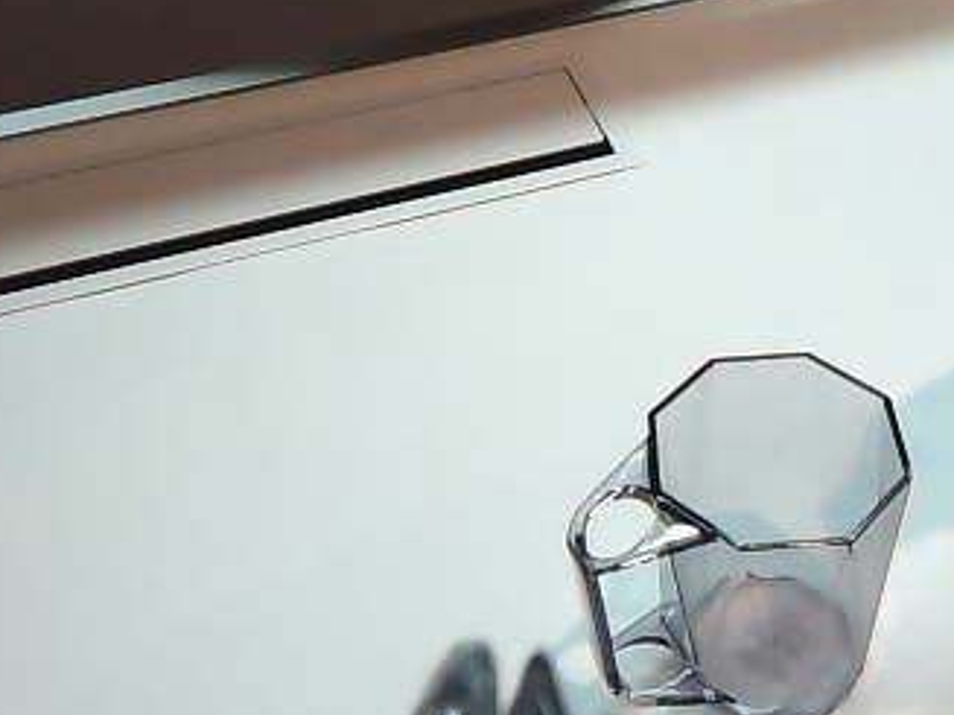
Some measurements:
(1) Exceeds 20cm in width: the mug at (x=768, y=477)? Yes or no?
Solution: no
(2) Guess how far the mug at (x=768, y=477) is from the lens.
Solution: The camera is 17.8in from the mug at (x=768, y=477).
